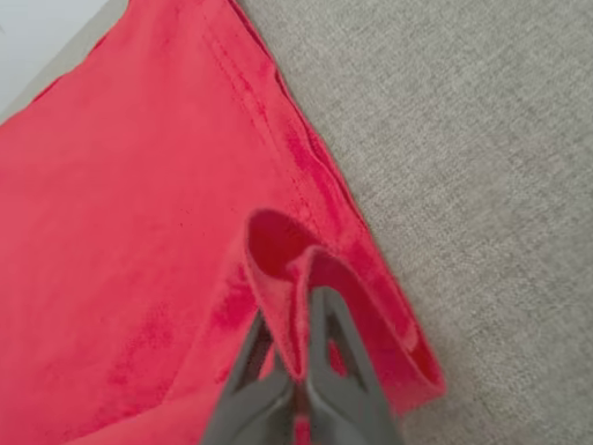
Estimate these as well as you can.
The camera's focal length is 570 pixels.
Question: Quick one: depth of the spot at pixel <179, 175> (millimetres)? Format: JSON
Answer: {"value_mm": 223}

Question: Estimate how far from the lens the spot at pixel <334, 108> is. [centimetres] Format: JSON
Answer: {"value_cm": 18.9}

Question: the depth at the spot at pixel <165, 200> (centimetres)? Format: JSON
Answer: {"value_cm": 22.1}

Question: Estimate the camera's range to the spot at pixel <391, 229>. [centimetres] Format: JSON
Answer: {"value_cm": 15.6}

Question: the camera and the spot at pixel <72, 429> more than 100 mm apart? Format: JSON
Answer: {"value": true}

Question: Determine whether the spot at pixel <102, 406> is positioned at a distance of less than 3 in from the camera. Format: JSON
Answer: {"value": false}

